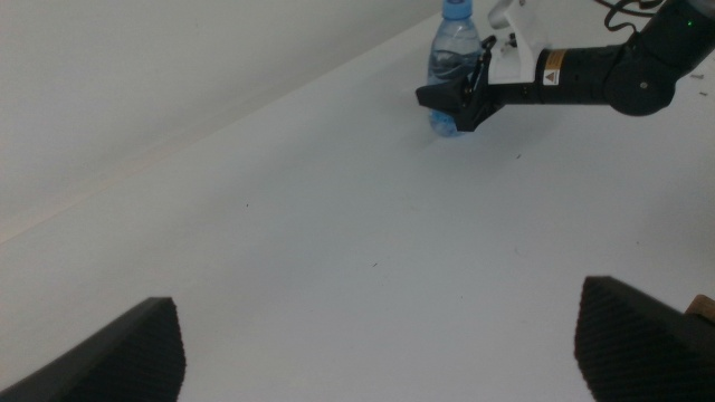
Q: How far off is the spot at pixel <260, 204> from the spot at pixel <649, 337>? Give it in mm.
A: Around 520 mm
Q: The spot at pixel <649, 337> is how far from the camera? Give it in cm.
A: Around 9.2 cm
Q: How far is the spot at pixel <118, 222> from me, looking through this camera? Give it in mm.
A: Around 577 mm
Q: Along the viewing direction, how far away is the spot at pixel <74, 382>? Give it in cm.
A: Around 8.2 cm
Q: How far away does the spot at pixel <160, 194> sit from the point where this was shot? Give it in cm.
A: Around 60.5 cm
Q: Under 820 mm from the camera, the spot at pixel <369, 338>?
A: Yes
